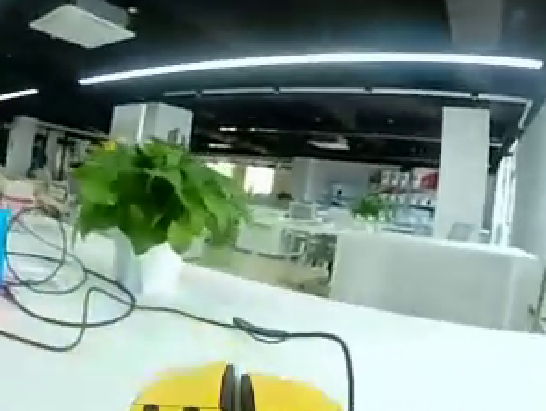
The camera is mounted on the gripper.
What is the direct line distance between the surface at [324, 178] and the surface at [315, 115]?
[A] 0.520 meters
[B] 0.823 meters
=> [B] 0.823 meters
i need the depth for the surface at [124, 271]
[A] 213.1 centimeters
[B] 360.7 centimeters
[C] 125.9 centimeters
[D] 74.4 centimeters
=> [D] 74.4 centimeters
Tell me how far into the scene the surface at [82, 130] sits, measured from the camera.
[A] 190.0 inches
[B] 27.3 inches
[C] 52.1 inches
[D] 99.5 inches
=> [A] 190.0 inches
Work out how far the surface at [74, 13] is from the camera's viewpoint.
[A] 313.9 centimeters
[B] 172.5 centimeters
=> [A] 313.9 centimeters
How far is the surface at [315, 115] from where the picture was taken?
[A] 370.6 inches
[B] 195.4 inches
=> [B] 195.4 inches
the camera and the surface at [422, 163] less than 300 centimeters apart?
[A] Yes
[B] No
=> [B] No
